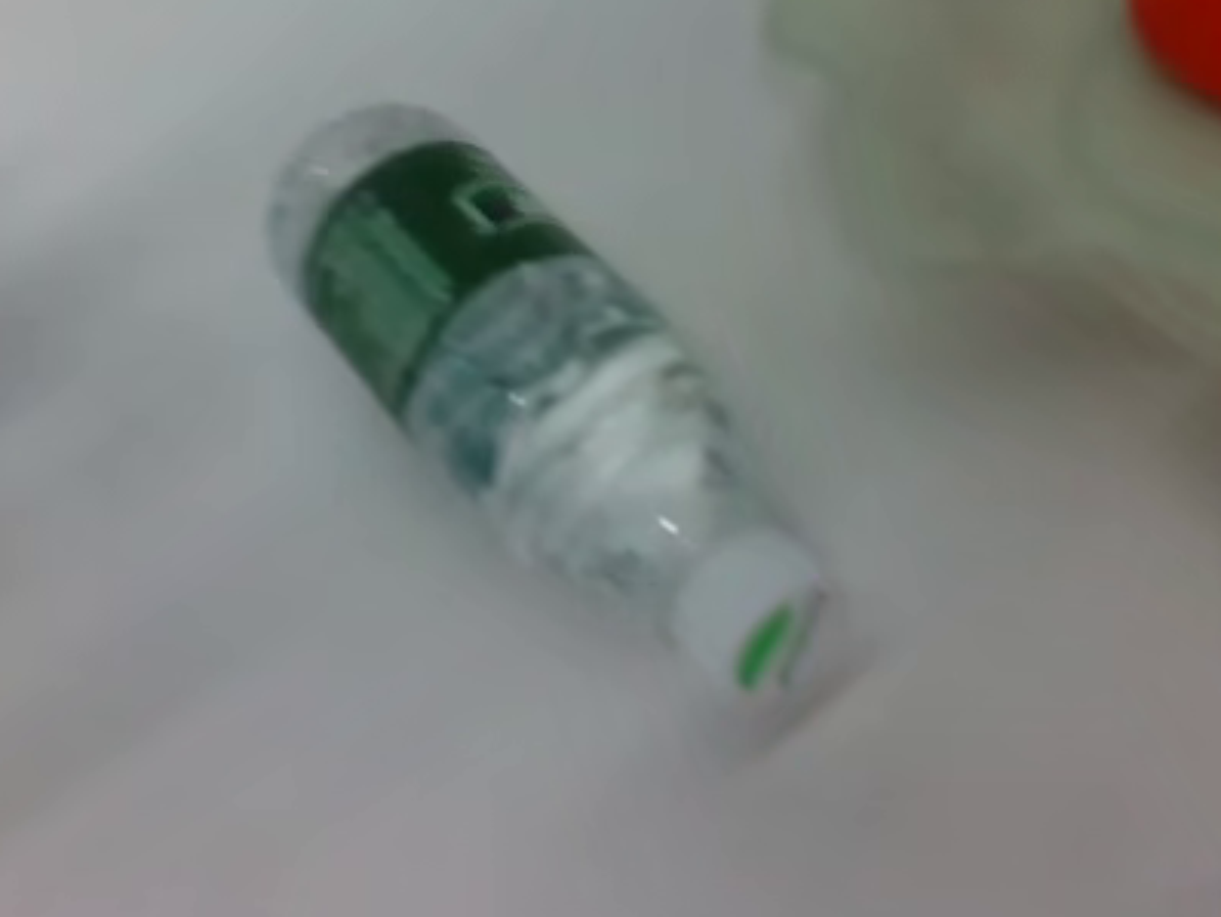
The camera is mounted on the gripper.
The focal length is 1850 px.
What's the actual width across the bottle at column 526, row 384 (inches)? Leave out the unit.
2.2
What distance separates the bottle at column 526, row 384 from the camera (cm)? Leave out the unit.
38.7
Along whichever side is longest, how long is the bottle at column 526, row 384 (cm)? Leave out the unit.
17.6
